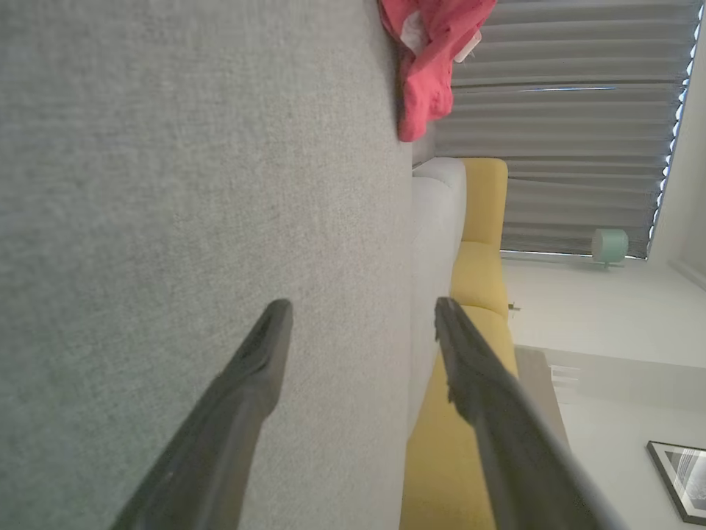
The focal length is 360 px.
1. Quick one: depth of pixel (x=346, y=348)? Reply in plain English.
0.226 metres, roughly.
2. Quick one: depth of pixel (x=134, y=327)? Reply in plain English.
0.105 metres, roughly.
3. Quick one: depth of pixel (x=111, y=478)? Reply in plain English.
0.105 metres, roughly.
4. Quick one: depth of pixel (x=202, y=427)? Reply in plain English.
0.064 metres, roughly.
